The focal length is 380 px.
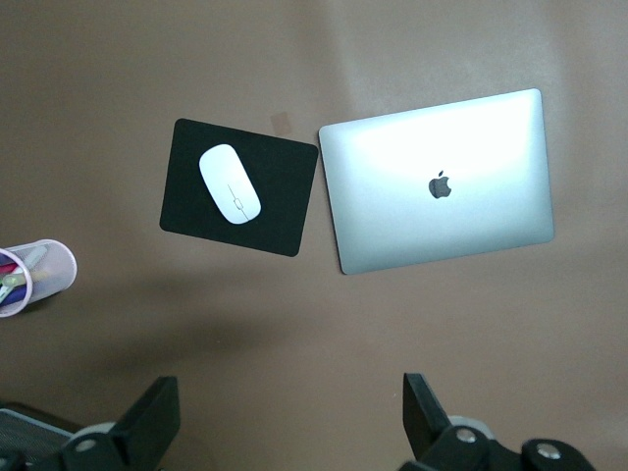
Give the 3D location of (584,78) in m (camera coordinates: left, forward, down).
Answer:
(-0.359, 0.506, -0.217)

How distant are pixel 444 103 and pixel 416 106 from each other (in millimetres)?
39

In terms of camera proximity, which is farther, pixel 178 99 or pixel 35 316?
pixel 35 316

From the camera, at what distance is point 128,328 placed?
577 millimetres

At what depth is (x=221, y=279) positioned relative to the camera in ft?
1.84

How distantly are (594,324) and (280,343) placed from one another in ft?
1.52

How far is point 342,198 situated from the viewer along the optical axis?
532 mm

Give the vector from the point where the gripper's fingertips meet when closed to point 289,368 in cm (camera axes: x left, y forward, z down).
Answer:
(3.1, 41.2, 13.3)

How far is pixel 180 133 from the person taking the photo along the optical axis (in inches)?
21.02

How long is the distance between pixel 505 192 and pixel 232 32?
0.43 metres

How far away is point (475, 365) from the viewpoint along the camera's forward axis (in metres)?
0.57

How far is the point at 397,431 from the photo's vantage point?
0.58 m

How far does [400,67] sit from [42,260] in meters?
0.56

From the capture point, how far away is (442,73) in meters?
0.51

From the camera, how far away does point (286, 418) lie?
58.8 centimetres

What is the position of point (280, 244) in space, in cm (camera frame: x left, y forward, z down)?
(5.3, 55.1, 0.7)

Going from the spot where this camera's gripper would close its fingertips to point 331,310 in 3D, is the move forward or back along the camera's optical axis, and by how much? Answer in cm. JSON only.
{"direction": "forward", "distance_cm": 39.8}

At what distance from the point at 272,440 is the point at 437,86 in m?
0.58

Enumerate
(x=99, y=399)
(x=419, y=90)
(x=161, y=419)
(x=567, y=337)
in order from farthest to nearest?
(x=99, y=399) > (x=567, y=337) > (x=419, y=90) > (x=161, y=419)

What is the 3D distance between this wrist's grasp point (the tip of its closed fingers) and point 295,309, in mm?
402

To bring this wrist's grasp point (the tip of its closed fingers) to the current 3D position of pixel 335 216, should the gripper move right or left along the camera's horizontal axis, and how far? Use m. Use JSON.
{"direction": "right", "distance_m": 0.036}

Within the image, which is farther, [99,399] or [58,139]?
[99,399]

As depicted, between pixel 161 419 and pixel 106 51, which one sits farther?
pixel 106 51

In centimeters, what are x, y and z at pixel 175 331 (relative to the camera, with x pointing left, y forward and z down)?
(21.5, 57.5, 13.9)

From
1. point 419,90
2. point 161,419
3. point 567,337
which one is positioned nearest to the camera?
point 161,419

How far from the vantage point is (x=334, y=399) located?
22.87 inches

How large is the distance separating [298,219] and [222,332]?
0.679 ft
